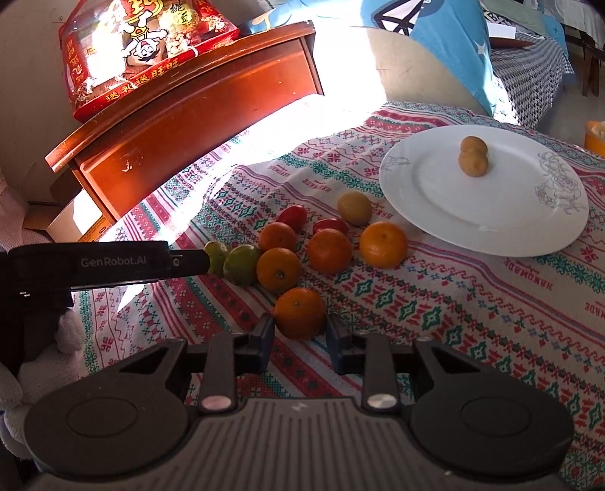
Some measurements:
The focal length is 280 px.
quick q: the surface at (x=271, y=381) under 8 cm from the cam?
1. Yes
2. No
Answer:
2.
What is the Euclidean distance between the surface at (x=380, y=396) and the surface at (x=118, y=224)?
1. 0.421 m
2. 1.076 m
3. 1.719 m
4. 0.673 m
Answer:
1.
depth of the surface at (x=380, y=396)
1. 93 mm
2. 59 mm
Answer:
2.
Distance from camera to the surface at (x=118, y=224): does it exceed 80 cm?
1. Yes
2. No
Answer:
2.
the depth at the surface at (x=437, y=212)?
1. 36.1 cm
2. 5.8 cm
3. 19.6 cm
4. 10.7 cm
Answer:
3.
